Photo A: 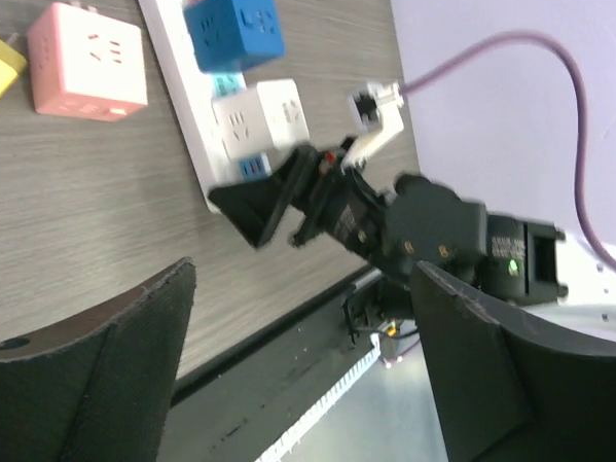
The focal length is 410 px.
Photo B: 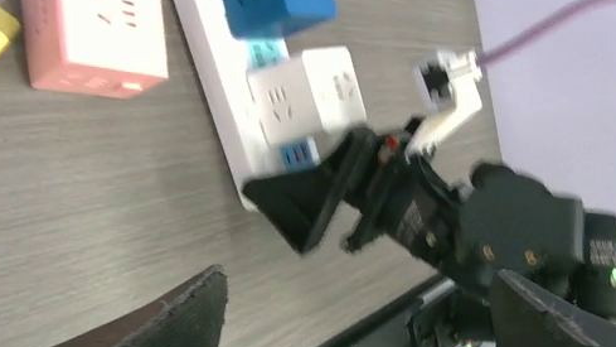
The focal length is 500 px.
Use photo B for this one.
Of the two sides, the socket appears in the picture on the left.
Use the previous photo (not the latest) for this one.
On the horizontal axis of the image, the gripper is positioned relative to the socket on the right.
